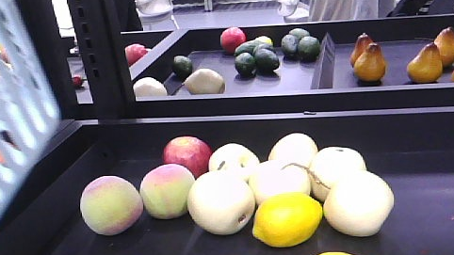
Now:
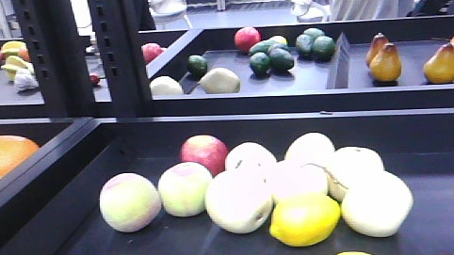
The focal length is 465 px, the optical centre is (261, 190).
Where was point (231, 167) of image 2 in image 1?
[214, 168]
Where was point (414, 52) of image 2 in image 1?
[398, 52]
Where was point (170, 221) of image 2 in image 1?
[151, 224]
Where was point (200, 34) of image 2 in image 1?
[185, 34]
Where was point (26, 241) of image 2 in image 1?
[5, 246]
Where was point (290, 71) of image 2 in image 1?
[275, 71]
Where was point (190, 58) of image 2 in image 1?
[175, 59]
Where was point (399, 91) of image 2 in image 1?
[383, 91]
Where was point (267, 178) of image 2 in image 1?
[250, 179]
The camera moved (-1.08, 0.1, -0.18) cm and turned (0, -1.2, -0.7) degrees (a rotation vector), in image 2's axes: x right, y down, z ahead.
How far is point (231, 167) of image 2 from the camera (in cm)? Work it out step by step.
Match in image 1: (214, 168)
Lens distortion: small
Corrected for the turn = (214, 168) rotated by (0, 1.2, 0.7) degrees = (224, 168)
Shift in x = 224 - 231 = -7 px, too small to triangulate
Depth by eye ≈ 66.9 cm
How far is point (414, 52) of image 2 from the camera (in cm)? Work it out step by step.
Match in image 1: (398, 52)
Lens distortion: small
Corrected for the turn = (398, 52) rotated by (0, 1.2, 0.7) degrees = (410, 53)
Shift in x = 410 - 414 = -4 px, too small to triangulate
Depth by eye ≈ 136.4 cm
